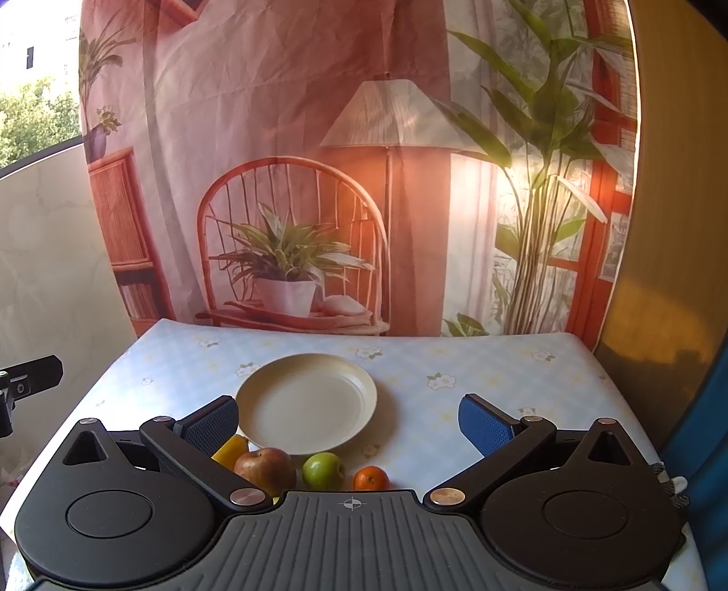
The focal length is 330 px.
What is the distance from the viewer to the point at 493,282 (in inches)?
25.20

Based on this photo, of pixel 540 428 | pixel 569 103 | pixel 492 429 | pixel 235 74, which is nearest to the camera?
pixel 540 428

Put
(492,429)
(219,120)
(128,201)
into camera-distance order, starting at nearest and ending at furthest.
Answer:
(492,429)
(219,120)
(128,201)

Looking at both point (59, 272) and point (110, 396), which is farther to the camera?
point (59, 272)

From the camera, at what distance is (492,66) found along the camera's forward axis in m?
0.42

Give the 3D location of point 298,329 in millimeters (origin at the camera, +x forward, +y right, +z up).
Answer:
(762, -110, -28)

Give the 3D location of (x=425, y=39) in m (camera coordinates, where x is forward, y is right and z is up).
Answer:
(0.418, 0.131, 0.467)

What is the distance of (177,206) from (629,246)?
97.7 cm

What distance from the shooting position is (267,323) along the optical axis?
77.7 cm

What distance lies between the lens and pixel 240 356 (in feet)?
1.96

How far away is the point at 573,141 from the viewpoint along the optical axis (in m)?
0.46

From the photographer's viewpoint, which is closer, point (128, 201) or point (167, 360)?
point (167, 360)

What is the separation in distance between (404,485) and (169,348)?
52.8cm

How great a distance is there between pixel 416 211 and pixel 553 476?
587mm

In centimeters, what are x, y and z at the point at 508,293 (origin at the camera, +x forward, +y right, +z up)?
(64.4, 33.2, 4.7)

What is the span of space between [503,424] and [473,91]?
1.887 feet

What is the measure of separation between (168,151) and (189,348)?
42.4 cm

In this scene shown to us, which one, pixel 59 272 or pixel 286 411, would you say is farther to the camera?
pixel 59 272

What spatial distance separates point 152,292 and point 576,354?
980mm

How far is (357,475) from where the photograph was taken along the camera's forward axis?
0.34 m

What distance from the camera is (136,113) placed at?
21.45 inches

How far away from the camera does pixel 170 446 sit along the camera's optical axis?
0.07m

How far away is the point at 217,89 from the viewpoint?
1.673 ft
